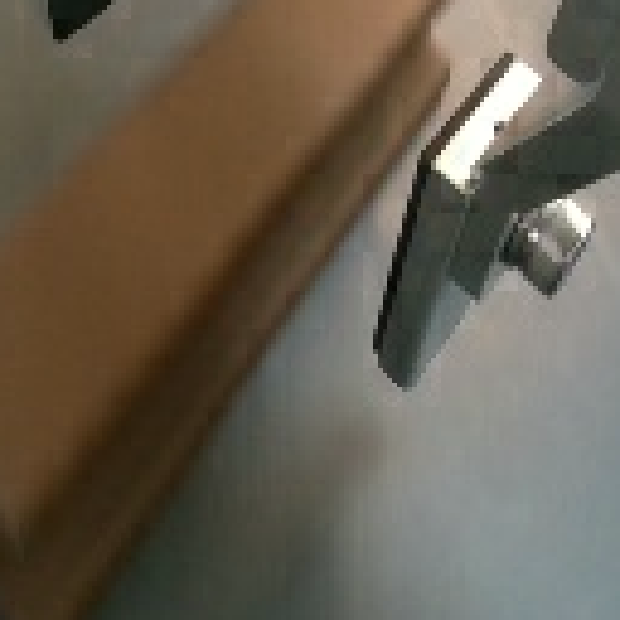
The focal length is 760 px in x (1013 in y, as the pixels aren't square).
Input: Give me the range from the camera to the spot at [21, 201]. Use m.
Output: about 0.165 m
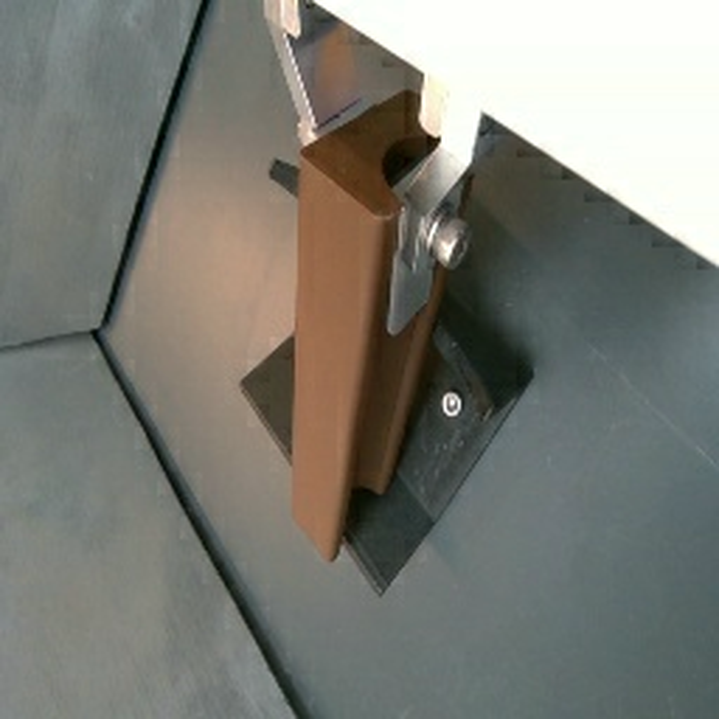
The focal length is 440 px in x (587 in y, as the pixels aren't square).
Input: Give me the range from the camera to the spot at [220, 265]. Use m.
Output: about 0.313 m
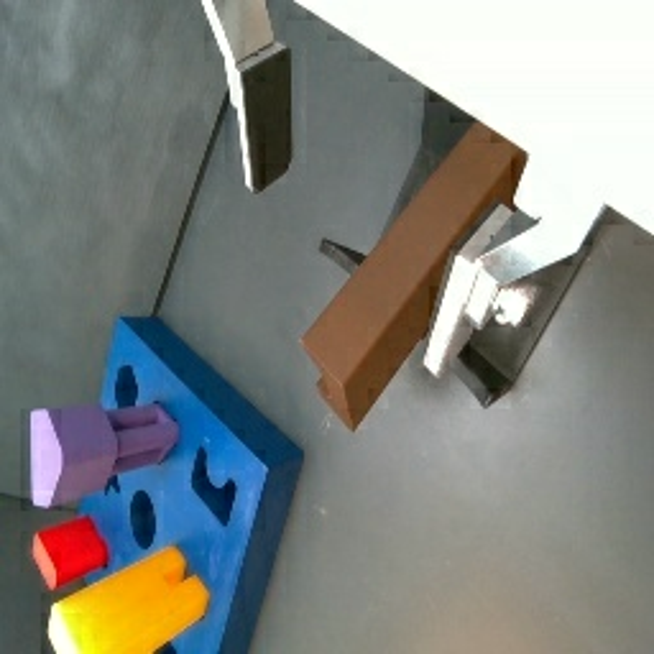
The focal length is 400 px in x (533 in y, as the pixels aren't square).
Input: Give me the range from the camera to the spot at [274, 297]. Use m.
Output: about 0.367 m
